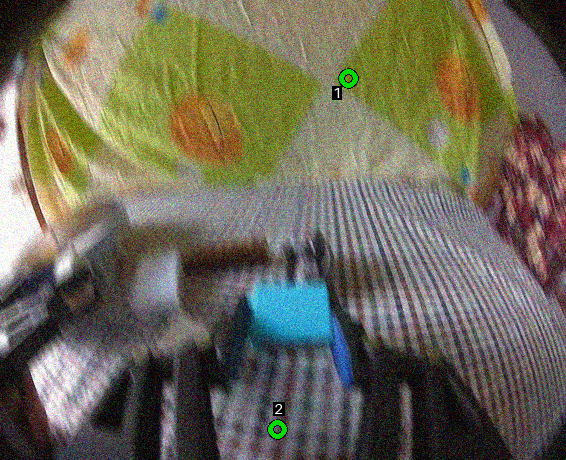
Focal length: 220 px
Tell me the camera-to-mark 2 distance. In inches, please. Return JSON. {"estimate_in": 4.0}
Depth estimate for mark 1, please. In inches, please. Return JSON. {"estimate_in": 11.9}
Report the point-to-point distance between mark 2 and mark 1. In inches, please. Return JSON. {"estimate_in": 19.1}
